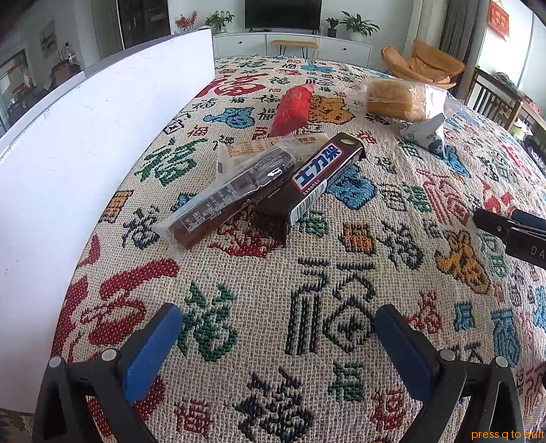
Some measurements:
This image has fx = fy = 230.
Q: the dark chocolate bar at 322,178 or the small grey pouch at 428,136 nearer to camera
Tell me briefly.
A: Going with the dark chocolate bar.
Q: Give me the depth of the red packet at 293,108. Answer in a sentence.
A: Its depth is about 19.5 cm.
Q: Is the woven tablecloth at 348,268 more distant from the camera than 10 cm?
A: Yes
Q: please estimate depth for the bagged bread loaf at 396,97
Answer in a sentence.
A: It's roughly 19.7 cm from the lens.
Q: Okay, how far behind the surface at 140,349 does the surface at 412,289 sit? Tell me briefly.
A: Looks like 5.2 cm.
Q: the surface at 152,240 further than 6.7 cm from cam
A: Yes
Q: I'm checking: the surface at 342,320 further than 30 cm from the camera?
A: No
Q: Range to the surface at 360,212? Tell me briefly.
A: About 15.2 cm.
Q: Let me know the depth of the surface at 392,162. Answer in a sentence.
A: The surface at 392,162 sits about 19.4 cm away.
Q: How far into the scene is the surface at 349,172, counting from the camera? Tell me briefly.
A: 17.9 cm.
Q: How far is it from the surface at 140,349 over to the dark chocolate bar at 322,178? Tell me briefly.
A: Roughly 13.2 cm.
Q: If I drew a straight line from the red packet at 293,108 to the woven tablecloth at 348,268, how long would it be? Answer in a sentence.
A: It's about 15.2 cm.
